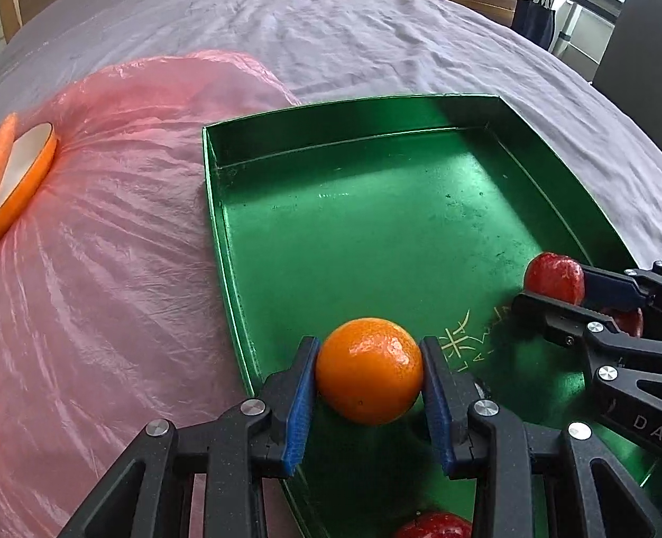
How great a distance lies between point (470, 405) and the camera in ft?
0.241

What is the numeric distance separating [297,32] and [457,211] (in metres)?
0.324

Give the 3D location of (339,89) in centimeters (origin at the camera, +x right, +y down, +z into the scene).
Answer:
(0.4, -15.2, 24.6)

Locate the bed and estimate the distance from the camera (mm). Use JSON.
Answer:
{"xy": [392, 27], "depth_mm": 350}

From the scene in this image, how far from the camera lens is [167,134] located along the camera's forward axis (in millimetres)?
203

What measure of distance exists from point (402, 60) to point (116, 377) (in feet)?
1.150

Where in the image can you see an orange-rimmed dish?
(21, 190)

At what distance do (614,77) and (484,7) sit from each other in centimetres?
86.3

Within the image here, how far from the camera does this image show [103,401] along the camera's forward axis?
0.111m

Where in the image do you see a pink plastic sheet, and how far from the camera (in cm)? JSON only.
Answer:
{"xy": [100, 276], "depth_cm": 14.4}

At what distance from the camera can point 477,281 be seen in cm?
15.6

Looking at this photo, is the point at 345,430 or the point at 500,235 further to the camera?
the point at 500,235

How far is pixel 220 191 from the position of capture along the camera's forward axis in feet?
0.586

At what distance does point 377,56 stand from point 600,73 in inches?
33.47

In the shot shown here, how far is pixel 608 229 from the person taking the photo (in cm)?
14.8

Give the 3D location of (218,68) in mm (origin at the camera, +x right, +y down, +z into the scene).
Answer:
(-93, -154, 209)

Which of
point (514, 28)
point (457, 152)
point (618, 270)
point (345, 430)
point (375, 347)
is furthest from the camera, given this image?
point (514, 28)

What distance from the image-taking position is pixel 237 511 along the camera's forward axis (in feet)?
0.149

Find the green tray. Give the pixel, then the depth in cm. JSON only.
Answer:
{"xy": [344, 127], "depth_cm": 19.7}

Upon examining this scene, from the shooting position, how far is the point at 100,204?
0.558 feet
